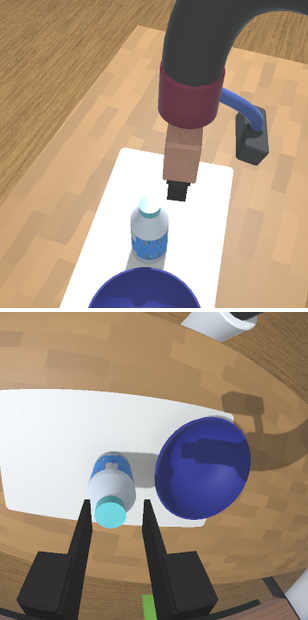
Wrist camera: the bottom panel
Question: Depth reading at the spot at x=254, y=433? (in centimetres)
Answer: Approximately 31.9cm.

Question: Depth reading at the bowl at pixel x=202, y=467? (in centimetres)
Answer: Approximately 31.1cm.

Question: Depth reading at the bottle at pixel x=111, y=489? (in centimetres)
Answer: Approximately 18.3cm.

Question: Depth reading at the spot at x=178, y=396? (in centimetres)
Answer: Approximately 27.1cm.

